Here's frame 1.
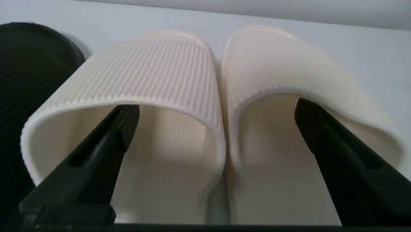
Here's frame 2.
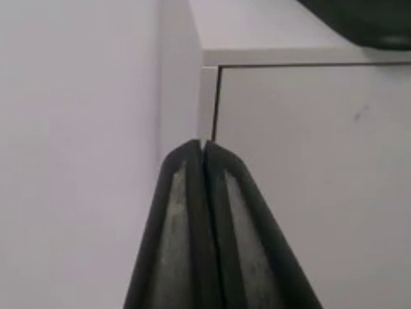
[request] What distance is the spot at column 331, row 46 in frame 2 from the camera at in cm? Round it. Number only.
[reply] 27
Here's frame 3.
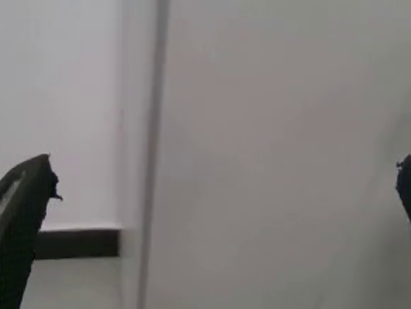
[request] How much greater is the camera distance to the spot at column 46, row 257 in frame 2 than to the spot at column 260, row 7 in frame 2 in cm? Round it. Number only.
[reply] 37
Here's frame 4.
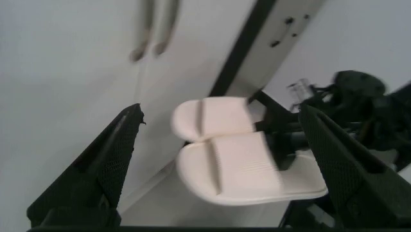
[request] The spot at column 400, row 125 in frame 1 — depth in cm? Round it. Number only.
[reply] 22
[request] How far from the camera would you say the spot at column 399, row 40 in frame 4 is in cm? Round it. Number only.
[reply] 85
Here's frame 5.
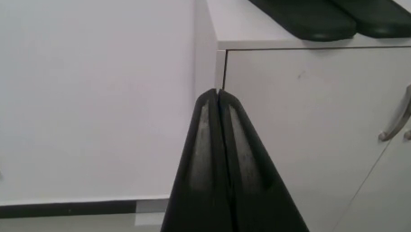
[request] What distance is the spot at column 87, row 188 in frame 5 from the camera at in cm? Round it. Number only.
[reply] 76
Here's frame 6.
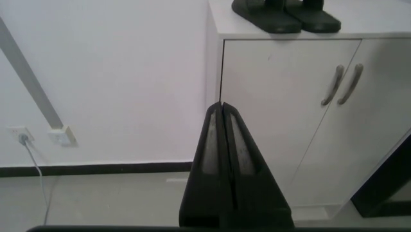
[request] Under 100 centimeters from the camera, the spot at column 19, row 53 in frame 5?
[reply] Yes
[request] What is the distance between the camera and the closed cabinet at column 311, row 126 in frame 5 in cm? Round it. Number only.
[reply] 35
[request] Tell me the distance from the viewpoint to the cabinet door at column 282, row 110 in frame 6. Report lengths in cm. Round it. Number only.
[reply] 42
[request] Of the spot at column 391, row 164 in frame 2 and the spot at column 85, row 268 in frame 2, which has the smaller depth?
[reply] spot at column 391, row 164 in frame 2
